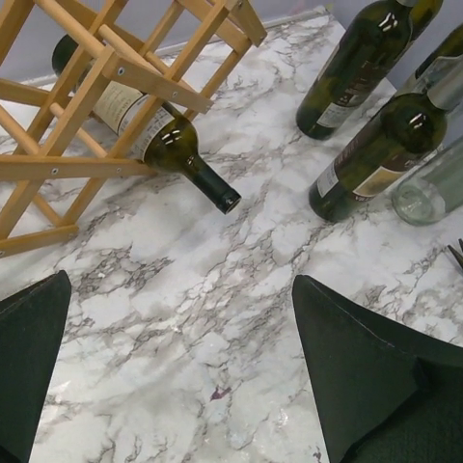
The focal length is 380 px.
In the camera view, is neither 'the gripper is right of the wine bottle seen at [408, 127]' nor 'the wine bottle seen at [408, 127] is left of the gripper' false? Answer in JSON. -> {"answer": "no"}
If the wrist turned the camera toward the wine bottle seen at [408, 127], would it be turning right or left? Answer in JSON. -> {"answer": "right"}
